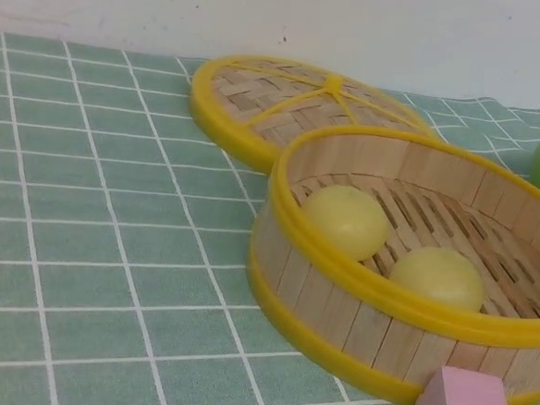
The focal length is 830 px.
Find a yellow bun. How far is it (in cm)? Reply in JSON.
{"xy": [342, 211], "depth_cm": 49.1}
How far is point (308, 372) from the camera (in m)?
0.451
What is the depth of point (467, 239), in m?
0.586
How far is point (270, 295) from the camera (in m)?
0.478
